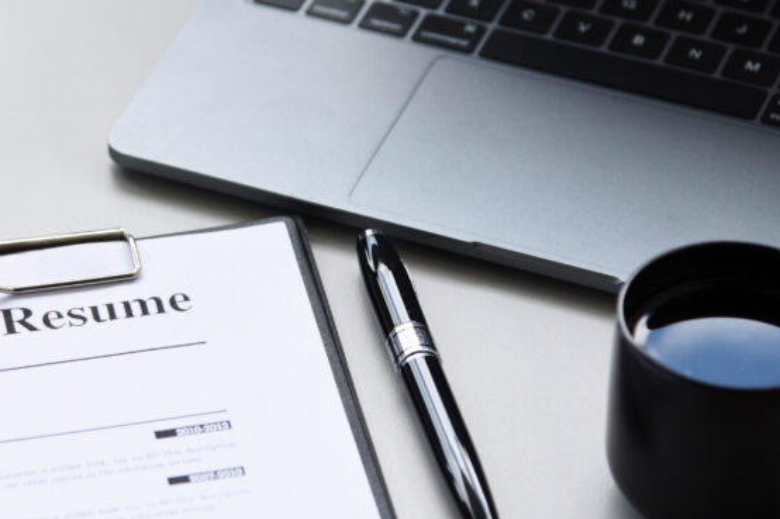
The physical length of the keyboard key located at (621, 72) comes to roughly 97 mm.
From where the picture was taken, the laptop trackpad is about 799 mm away.
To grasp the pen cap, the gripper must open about 14 mm.
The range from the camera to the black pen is 742 mm.
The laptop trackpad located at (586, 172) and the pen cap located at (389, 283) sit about 82 mm from each other.
